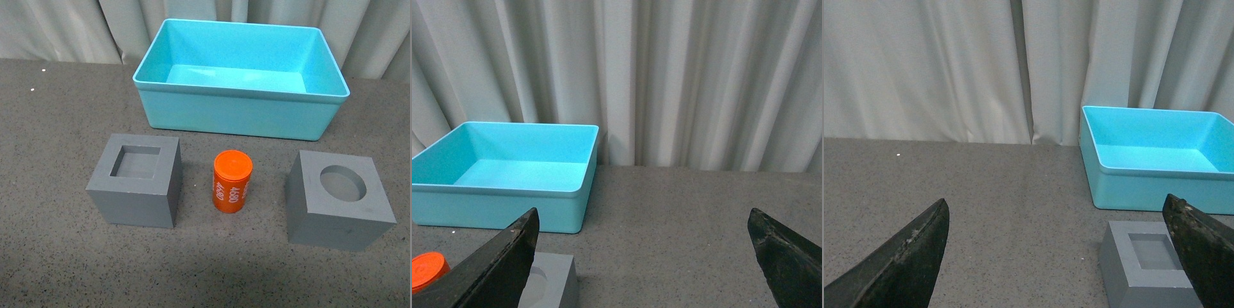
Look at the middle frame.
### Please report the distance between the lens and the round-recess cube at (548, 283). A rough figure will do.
11in

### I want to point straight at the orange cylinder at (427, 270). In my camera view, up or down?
Down

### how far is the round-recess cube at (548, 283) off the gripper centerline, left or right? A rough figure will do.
3in to the left

